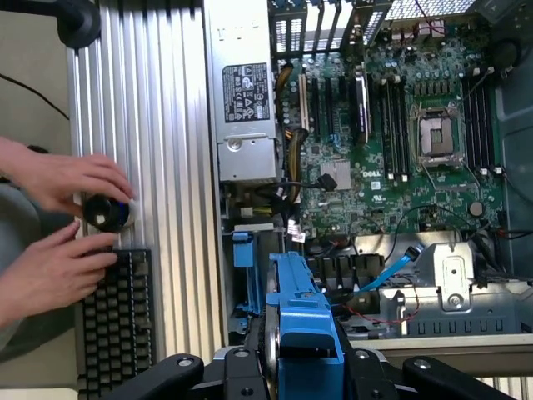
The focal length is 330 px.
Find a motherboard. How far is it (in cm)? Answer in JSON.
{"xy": [400, 142], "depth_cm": 49.5}
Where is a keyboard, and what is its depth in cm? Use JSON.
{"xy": [117, 317], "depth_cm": 51.2}
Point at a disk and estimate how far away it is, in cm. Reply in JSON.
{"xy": [301, 312], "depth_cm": 10.8}
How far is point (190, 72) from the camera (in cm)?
54.5
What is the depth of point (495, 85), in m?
0.487
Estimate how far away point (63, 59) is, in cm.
150.3
